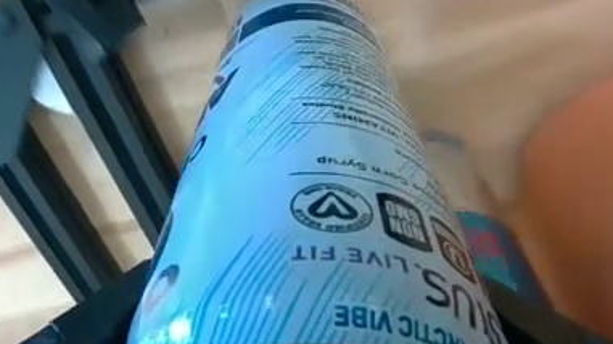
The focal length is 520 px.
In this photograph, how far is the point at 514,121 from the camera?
0.22 meters

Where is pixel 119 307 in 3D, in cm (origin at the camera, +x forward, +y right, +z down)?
(7.8, -2.9, 2.1)

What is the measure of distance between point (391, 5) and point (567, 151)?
95 mm

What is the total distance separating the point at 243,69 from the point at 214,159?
1.43 inches

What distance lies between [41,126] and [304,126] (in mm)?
173

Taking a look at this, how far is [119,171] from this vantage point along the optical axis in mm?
212

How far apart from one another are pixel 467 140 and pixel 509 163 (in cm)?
2.2

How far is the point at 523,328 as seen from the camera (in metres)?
0.08

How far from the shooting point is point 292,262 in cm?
6.9

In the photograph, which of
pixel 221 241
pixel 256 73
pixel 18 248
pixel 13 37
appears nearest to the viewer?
pixel 221 241

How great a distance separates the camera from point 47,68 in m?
0.19

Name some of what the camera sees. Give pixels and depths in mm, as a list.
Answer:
- blue-and-silver metal soda can [327, 203]: 78 mm

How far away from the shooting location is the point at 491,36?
0.20 meters

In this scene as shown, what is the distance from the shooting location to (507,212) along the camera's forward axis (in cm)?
24.6

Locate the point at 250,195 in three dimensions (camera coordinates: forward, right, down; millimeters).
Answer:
(81, -9, 4)

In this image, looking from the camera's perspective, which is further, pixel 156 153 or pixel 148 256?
pixel 148 256

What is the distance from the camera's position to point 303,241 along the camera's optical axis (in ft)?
0.23

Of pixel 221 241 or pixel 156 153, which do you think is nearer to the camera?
pixel 221 241
